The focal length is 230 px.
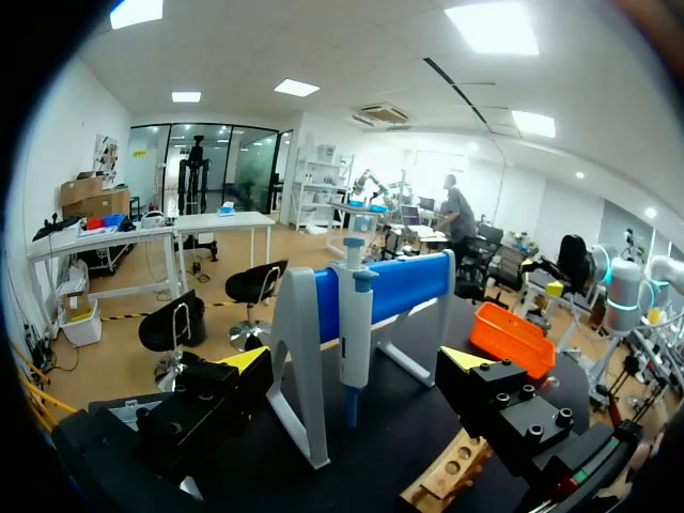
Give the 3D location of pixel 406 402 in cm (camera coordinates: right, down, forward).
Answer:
(10.1, 25.5, 36.8)

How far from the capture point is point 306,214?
4541 mm

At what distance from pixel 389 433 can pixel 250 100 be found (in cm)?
498.5

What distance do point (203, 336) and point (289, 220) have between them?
3.81 m

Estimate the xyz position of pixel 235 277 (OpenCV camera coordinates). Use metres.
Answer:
(-0.757, 0.061, 1.324)

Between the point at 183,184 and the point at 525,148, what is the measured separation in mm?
5185

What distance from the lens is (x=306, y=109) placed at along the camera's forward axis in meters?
3.80

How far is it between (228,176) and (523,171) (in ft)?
22.51

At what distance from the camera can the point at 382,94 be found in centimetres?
267.9

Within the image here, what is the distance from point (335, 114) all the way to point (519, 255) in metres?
4.43

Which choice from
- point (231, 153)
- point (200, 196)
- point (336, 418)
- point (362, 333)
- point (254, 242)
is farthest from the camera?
point (231, 153)

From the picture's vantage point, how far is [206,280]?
205.2cm

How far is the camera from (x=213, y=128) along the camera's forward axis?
3.84 metres

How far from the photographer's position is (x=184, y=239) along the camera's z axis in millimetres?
2364

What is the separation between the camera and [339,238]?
4.35m

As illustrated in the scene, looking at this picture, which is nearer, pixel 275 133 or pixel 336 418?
pixel 336 418

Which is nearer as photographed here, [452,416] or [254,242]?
[452,416]

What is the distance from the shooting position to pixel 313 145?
4292 mm

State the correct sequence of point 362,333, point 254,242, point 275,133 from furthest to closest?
point 275,133 > point 254,242 > point 362,333

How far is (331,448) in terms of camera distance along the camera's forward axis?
0.26m

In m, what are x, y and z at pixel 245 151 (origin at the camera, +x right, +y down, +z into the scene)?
(-2.655, -2.871, 4.596)

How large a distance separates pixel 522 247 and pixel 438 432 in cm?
398.4

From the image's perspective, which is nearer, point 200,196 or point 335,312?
point 335,312
